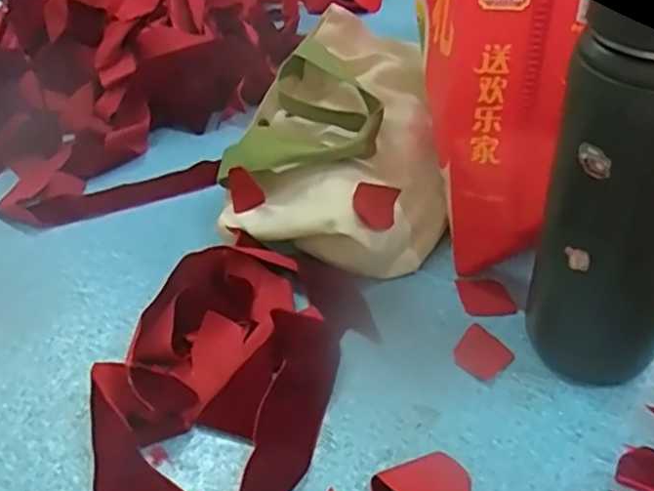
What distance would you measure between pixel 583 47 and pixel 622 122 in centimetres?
4.0

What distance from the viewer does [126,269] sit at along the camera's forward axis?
526 mm

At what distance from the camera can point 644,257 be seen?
36.6cm

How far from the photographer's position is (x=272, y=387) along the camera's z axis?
1.325ft

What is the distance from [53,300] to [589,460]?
1.255 ft

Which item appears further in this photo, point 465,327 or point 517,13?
point 465,327

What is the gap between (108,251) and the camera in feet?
1.777

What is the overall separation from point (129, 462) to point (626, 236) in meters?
0.305

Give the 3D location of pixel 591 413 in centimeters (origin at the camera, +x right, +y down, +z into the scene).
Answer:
(15.7, 10.0, 39.9)

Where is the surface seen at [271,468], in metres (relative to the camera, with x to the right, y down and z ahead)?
(-0.030, 0.119, 0.362)

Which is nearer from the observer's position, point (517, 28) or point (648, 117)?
point (648, 117)

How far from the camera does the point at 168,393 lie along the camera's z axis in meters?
0.419

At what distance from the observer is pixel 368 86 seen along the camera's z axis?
542 millimetres

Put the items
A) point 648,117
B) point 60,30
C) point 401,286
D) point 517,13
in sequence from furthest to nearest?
point 60,30
point 401,286
point 517,13
point 648,117

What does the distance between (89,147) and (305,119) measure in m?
0.236

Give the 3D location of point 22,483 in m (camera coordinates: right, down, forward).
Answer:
(-0.175, 0.137, 0.391)

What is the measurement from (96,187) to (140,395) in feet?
0.885

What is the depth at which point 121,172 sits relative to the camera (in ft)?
2.086

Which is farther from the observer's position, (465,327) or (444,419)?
(465,327)

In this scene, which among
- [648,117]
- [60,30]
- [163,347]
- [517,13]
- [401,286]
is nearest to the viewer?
[648,117]

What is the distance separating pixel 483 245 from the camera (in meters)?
0.465

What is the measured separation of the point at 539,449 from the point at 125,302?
0.993 ft

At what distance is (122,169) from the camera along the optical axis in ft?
2.098
